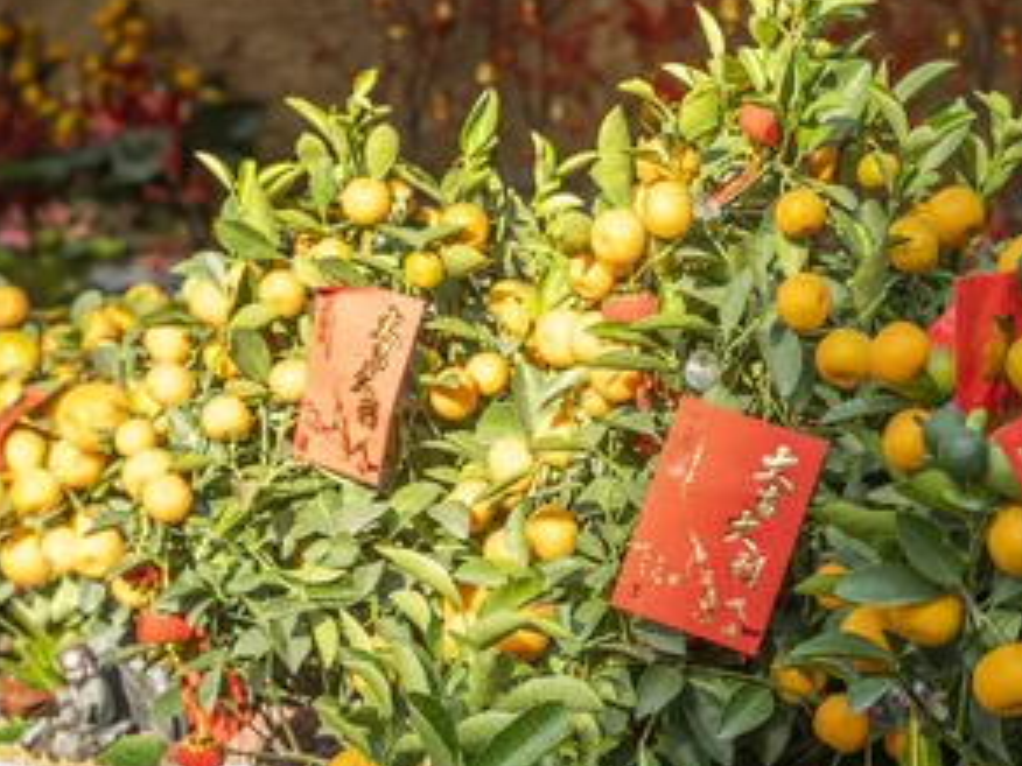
length the red paper tag seen at <719, 526> please
Measure in m. A rough figure will do.
0.1 m
Give the depth of the red paper tag seen at <719, 526> relative to the camera.
Options: 1.9 m | 1.3 m | 2.6 m
1.9 m
Determine whether the red paper tag seen at <719, 526> is wider than 0.03 m.
Options: Yes | No
Yes
